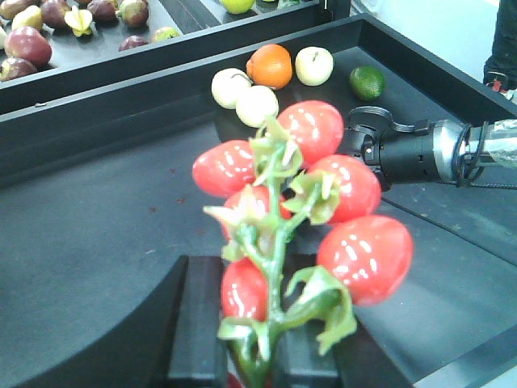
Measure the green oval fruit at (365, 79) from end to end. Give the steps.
Actual span: about 7.6 cm
Edges: (359, 66), (375, 98)
Apparent span = sqrt((375 - 359)^2 + (98 - 66)^2) = 36 px
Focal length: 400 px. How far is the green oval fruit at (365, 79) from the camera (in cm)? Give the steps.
Distance from the camera = focal length * actual span / apparent span = 400 * 7.6 / 36 = 84.4 cm
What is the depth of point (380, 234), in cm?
10.2
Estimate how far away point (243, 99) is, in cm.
75.8
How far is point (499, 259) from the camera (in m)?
0.565
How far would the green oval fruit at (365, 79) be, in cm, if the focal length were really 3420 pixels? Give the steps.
Distance from the camera = focal length * actual span / apparent span = 3420 * 7.6 / 36 = 722.0 cm
